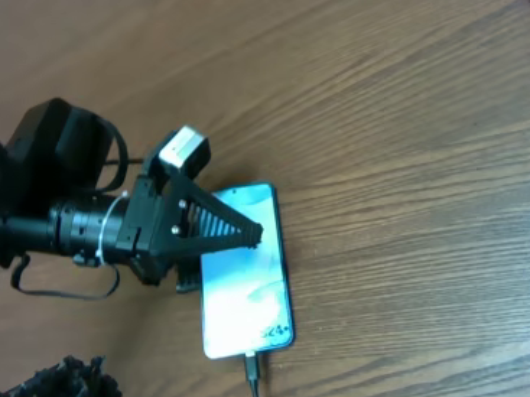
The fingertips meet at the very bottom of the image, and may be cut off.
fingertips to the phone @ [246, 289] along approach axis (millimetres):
278
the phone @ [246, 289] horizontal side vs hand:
left
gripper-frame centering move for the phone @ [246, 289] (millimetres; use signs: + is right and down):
(-79, 162)
